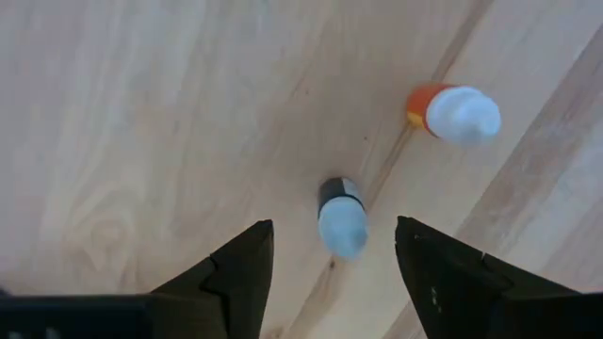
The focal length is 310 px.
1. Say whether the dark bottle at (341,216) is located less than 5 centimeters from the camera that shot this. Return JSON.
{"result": false}
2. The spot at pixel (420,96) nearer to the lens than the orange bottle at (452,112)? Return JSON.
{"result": false}
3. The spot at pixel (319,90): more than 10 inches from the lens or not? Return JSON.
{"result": false}
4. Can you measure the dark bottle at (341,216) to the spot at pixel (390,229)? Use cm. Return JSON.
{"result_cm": 5.2}
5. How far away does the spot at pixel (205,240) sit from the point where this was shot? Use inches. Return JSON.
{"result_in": 6.1}
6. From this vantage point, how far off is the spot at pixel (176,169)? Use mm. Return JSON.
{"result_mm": 143}
